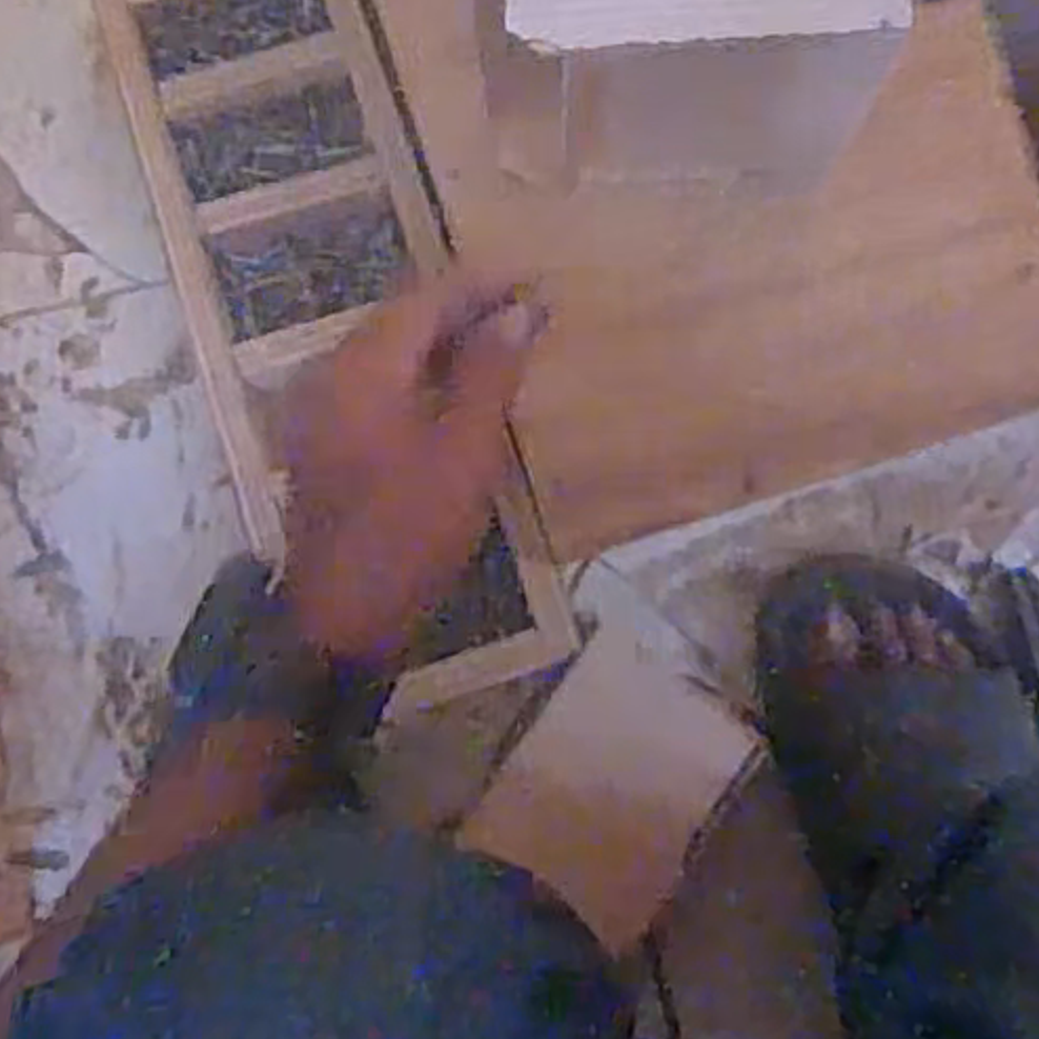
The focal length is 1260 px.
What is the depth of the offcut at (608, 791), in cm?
58.2
